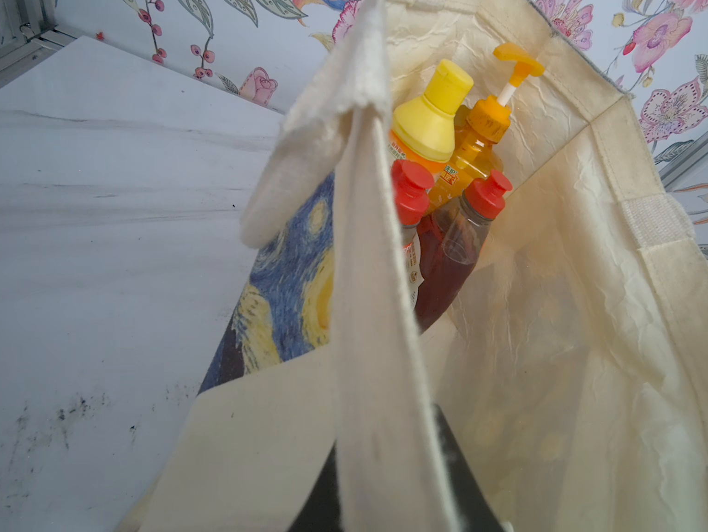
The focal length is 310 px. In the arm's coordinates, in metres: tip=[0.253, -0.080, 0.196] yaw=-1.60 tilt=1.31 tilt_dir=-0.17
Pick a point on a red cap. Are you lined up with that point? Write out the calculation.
Red cap: pixel (485, 192)
Going straight down, the gripper lands at: (268, 517)
Offset right in the image ~ 0.067 m
Offset up in the image ~ 0.147 m
Image right, in the arm's axes = (cos(yaw), sin(yaw)) = (cos(-1.60), sin(-1.60)) = (-0.029, -1.000)
Image up, in the arm's axes = (-sin(yaw), cos(yaw)) = (1.000, -0.029)
Move = offset right * image right + offset up * image up = 0.067 * (-0.029, -1.000) + 0.147 * (1.000, -0.029) = (0.145, -0.071) m
Target = tip + move = (0.253, -0.080) + (0.145, -0.071) = (0.398, -0.151) m
Length of the move = sqrt(0.145**2 + (-0.071)**2) = 0.161 m
Lined up (within 0.02 m)? 0.161 >= 0.02, so no
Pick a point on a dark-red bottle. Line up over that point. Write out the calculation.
Dark-red bottle: pixel (454, 228)
Going straight down, the gripper lands at: (268, 517)
Offset right in the image ~ 0.062 m
Offset up in the image ~ 0.142 m
Image right, in the arm's axes = (cos(yaw), sin(yaw)) = (cos(-1.60), sin(-1.60)) = (-0.029, -1.000)
Image up, in the arm's axes = (-sin(yaw), cos(yaw)) = (1.000, -0.029)
Move = offset right * image right + offset up * image up = 0.062 * (-0.029, -1.000) + 0.142 * (1.000, -0.029) = (0.140, -0.066) m
Target = tip + move = (0.253, -0.080) + (0.140, -0.066) = (0.393, -0.146) m
Length of the move = sqrt(0.140**2 + (-0.066)**2) = 0.155 m
Lined up already (within 0.02 m)? 0.155 >= 0.02, so no
